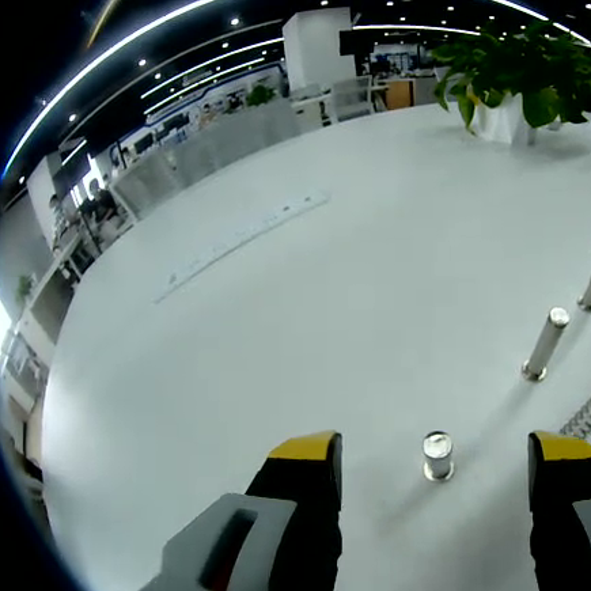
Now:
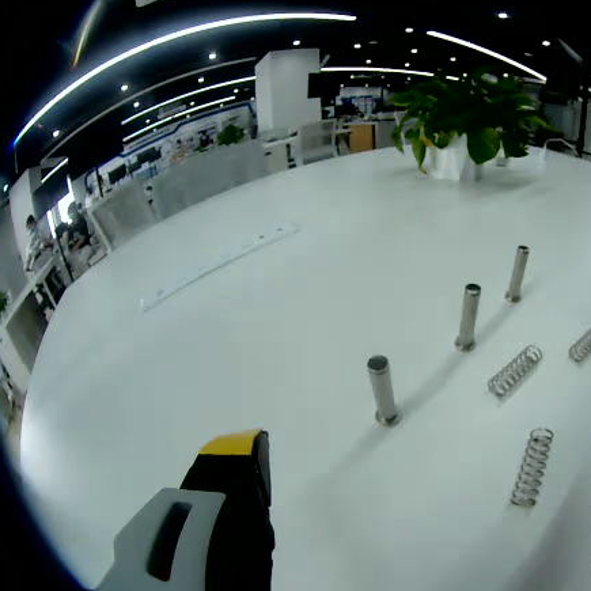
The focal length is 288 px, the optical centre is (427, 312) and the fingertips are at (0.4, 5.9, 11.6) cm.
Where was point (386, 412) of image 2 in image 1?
[439, 468]
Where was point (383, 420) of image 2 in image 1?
[435, 477]
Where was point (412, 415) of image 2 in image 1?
[471, 467]
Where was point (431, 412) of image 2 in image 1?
[495, 463]
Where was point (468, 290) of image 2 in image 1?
[550, 322]
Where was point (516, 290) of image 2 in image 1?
out of view
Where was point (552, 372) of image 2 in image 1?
out of view
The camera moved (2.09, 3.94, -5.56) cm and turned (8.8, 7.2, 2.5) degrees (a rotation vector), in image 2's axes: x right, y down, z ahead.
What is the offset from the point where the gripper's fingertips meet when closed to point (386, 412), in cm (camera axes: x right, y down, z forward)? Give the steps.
In image 1: (439, 468)
Lens distortion: too large to triangulate
Depth: about 17.3 cm
Right of the camera: about -2.6 cm
Down from the camera: about 6.3 cm
From the fingertips = (right, down, depth) - fingertips = (-2.6, 6.3, 17.3) - (0.4, 5.9, 11.6) = (-3.0, 0.4, 5.7) cm
Between the fingers? no
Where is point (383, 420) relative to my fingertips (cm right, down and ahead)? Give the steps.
In image 1: (435, 477)
Lens distortion: too large to triangulate
Depth: about 18.0 cm
Right of the camera: about -2.9 cm
Down from the camera: about 7.2 cm
From the fingertips = (right, down, depth) - fingertips = (-2.9, 7.2, 18.0) - (0.4, 5.9, 11.6) = (-3.3, 1.3, 6.4) cm
Between the fingers? no
